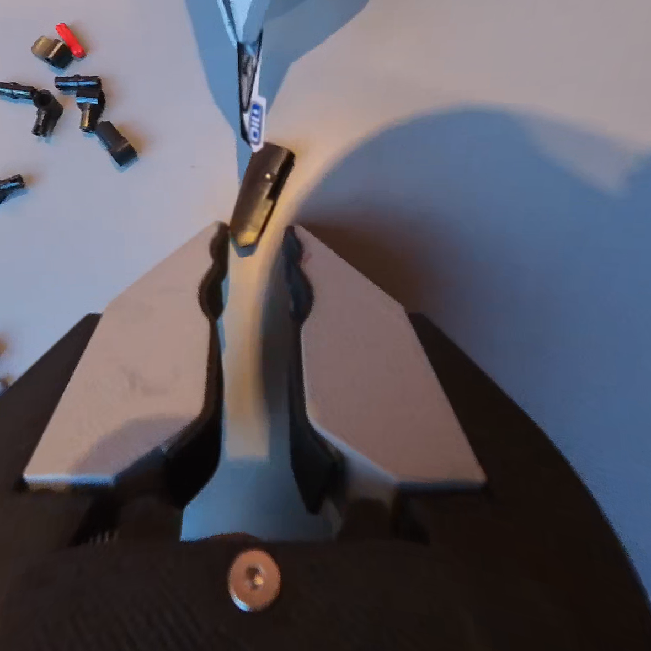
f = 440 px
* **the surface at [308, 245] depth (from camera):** 12 centimeters
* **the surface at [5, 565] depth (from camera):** 5 centimeters
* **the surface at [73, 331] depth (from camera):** 8 centimeters
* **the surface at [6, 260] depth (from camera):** 14 centimeters
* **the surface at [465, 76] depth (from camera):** 16 centimeters
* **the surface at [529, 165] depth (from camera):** 16 centimeters
